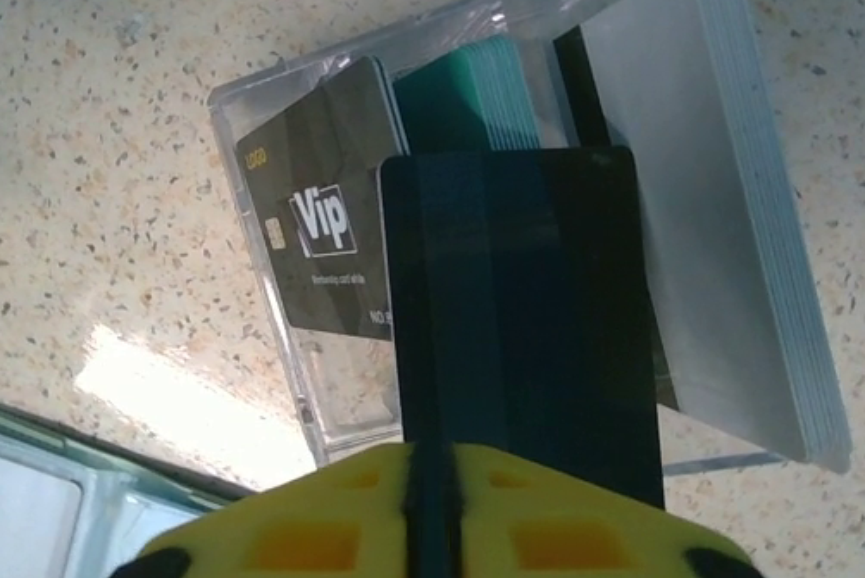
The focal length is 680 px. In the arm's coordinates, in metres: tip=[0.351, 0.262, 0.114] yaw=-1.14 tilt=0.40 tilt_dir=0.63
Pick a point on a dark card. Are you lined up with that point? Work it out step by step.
Dark card: pixel (519, 307)
Going straight down, the gripper lands at: (443, 419)
Error right in the picture ~ 0.014 m
Error up in the picture ~ 0.018 m
Picture right, in the arm's axes = (cos(yaw), sin(yaw)) = (cos(-1.14), sin(-1.14)) = (0.418, -0.909)
Picture up, in the arm's axes = (-sin(yaw), cos(yaw)) = (0.909, 0.418)
Move = error right * picture right + error up * picture up = 0.014 * (0.418, -0.909) + 0.018 * (0.909, 0.418) = (0.022, -0.005) m
New position = tip + move = (0.351, 0.262) + (0.022, -0.005) = (0.373, 0.257) m
Length of the move = sqrt(0.022**2 + (-0.005)**2) = 0.023 m
Lined up (within 0.02 m)? 0.023 >= 0.02, so no
